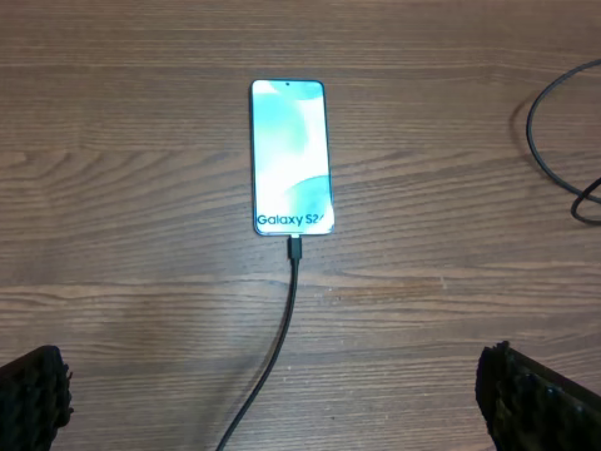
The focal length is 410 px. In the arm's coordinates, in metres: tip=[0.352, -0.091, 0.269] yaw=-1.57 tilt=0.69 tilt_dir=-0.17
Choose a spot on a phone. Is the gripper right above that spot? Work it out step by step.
Phone: pixel (293, 196)
Going straight down, the gripper lands at: (220, 332)
Gap right in the image ~ 0.065 m
Gap up in the image ~ 0.126 m
Image right, in the arm's axes = (cos(yaw), sin(yaw)) = (cos(-1.57), sin(-1.57)) = (0.001, -1.000)
Image up, in the arm's axes = (-sin(yaw), cos(yaw)) = (1.000, 0.001)
Move = gap right * image right + gap up * image up = 0.065 * (0.001, -1.000) + 0.126 * (1.000, 0.001) = (0.126, -0.065) m
New position = tip + move = (0.352, -0.091) + (0.126, -0.065) = (0.478, -0.156) m
Distance to move = sqrt(0.126**2 + (-0.065)**2) = 0.142 m
Lined up (within 0.02 m)? 0.142 >= 0.02, so no
